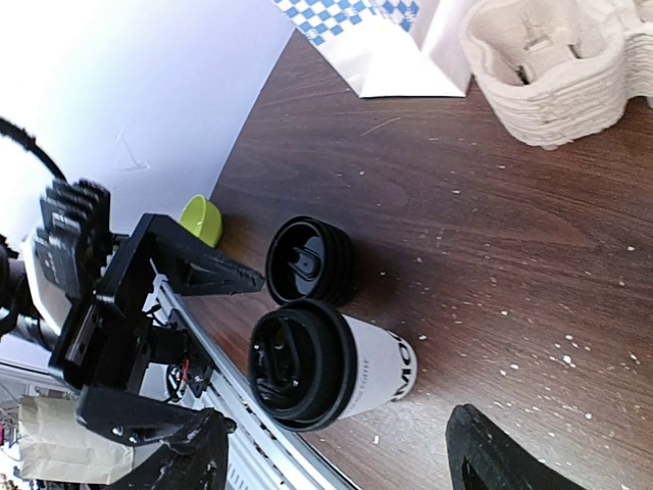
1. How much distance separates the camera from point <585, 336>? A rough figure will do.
It's roughly 190 mm from the lens.
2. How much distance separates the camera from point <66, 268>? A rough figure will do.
It's roughly 111 mm from the lens.
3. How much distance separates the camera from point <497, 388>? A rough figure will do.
It's roughly 222 mm from the lens.
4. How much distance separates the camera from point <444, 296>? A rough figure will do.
It's roughly 276 mm from the lens.
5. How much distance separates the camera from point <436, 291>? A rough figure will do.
It's roughly 283 mm from the lens.
